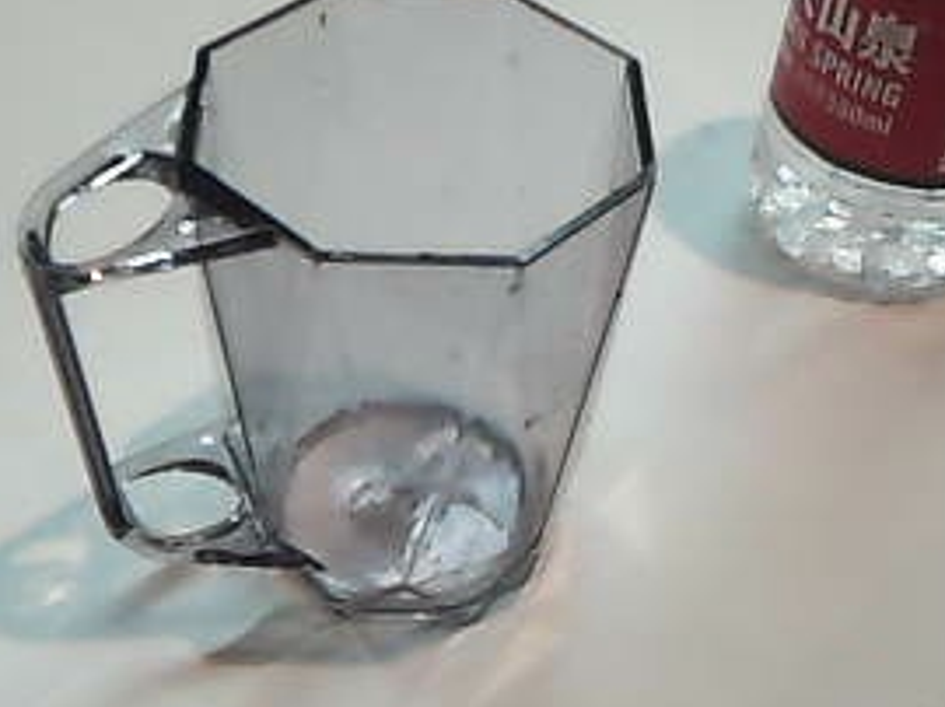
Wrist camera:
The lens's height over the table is 259 mm.
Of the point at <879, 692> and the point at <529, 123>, the point at <529, 123> is higher.
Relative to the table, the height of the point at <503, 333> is 80 mm.
